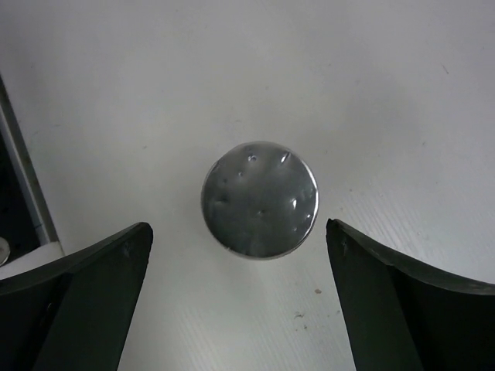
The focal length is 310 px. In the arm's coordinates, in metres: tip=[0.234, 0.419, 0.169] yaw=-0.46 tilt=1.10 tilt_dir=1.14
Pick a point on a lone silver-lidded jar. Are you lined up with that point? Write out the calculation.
Lone silver-lidded jar: pixel (260, 199)
Where the gripper would land, going straight down: (238, 227)
Gap right in the picture ≈ 0.011 m
Gap up in the picture ≈ 0.012 m
Picture right, in the arm's axes = (cos(yaw), sin(yaw)) = (cos(-0.46), sin(-0.46)) = (0.896, -0.444)
Picture up, in the arm's axes = (-sin(yaw), cos(yaw)) = (0.444, 0.896)
Move = gap right × picture right + gap up × picture up = 0.011 × (0.896, -0.444) + 0.012 × (0.444, 0.896) = (0.015, 0.006) m
Target = tip + move = (0.234, 0.419) + (0.015, 0.006) = (0.249, 0.425) m
Length of the move = √(0.015² + 0.006²) = 0.016 m
Lined up (within 0.02 m)? 0.016 < 0.02, so yes
